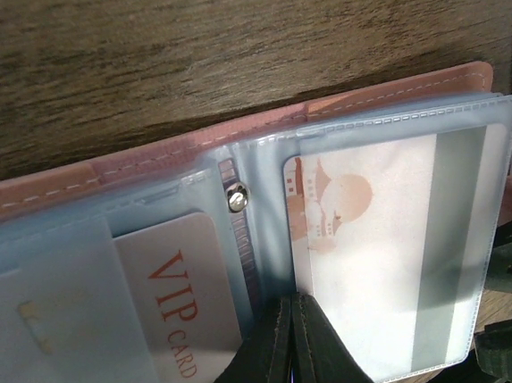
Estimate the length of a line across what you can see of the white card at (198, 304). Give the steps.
Physical size ≈ 1.7 cm
Endpoints: (141, 322), (231, 294)
Apparent size = √((231 - 141)² + (322 - 294)²) = 94 px
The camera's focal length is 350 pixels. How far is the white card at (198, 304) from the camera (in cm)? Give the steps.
Depth = focal length · physical size / apparent size = 350 · 1.7 / 94 = 6.3 cm
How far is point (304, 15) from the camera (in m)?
0.070
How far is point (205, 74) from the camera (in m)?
0.065
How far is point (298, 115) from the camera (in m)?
0.075
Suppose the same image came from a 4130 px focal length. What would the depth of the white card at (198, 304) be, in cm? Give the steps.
Depth = focal length · physical size / apparent size = 4130 · 1.7 / 94 = 74.7 cm
